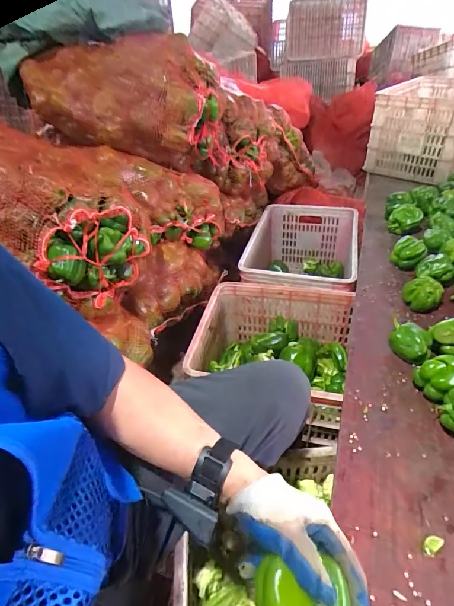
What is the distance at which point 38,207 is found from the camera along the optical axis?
66.4 centimetres

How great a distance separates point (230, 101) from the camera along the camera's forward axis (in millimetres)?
1180

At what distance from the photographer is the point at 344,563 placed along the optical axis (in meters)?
0.340

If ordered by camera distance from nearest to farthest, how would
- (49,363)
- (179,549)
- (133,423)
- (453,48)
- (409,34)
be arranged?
1. (49,363)
2. (133,423)
3. (179,549)
4. (453,48)
5. (409,34)

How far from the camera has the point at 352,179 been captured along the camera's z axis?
204.9cm

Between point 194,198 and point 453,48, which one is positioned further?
point 453,48

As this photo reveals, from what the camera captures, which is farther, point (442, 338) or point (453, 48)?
point (453, 48)

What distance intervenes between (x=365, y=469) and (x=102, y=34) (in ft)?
4.478

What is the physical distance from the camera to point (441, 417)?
1.901 feet

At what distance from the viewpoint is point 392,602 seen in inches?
16.51

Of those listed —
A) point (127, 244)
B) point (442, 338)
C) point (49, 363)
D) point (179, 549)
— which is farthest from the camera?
point (127, 244)

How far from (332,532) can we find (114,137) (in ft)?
3.346

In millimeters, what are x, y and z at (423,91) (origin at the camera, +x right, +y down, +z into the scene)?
(800, -863, 1437)

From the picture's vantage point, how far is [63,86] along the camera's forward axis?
993mm

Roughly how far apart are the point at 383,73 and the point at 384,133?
3.816 feet

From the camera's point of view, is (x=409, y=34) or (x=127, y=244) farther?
(x=409, y=34)

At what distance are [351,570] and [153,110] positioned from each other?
1005 millimetres

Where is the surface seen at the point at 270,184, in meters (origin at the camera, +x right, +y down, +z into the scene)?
(0.190, -0.516, 1.542)

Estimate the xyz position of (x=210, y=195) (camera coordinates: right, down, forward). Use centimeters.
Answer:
(-5.0, -31.9, 105.3)

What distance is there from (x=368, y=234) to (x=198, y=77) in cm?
66.3

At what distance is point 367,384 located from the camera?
647mm

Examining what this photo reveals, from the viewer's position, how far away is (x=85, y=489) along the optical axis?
1.011 ft

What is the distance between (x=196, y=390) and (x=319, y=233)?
3.474 ft
